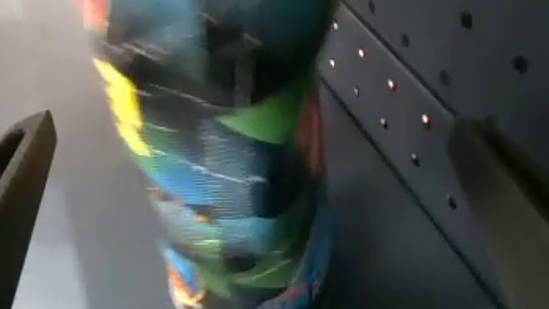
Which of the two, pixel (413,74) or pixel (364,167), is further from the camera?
Pixel (364,167).
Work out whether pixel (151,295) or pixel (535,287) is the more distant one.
Pixel (151,295).
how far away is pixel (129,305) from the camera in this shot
22.2 centimeters.
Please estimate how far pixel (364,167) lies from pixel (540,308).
17.8 centimeters.
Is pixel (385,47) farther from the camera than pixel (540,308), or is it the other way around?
Pixel (385,47).
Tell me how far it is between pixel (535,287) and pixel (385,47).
16.3 centimeters.
